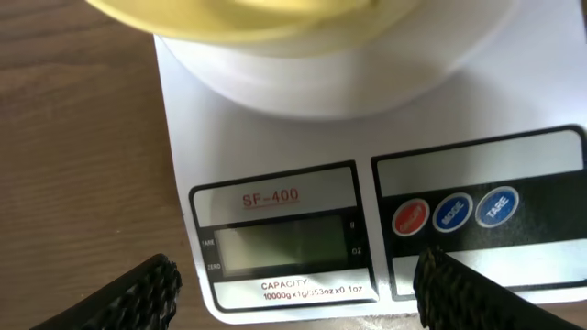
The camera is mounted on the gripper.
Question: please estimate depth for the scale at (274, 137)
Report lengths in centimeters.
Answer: I'd say 11.4cm.

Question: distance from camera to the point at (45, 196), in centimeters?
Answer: Roughly 16.2cm from the viewpoint.

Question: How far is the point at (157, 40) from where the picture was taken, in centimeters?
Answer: It's about 12.4cm away.

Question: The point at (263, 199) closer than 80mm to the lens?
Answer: no

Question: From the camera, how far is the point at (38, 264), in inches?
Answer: Depth: 6.4in.

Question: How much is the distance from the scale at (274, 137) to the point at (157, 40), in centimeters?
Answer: Around 6.6cm.

